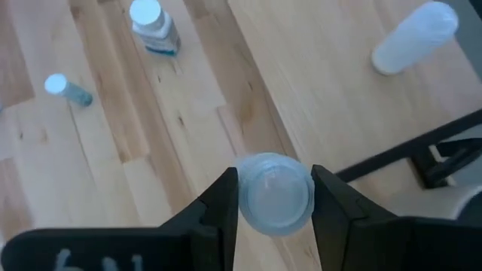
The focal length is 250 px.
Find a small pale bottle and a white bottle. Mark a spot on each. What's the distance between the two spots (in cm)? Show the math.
Small pale bottle: pixel (57, 86), depth ≈ 30.5 cm
White bottle: pixel (153, 23), depth ≈ 30.4 cm
Offset across the image ≈ 14.4 cm
Depth offset = 30.5 - 30.4 = 0.1 cm
Distance = sqrt(offset across the image^2 + depth offset^2) = sqrt(14.4^2 + 0.1^2) = 14.4 cm
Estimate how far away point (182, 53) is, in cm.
38.5
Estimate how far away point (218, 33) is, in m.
0.39
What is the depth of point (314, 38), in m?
0.23
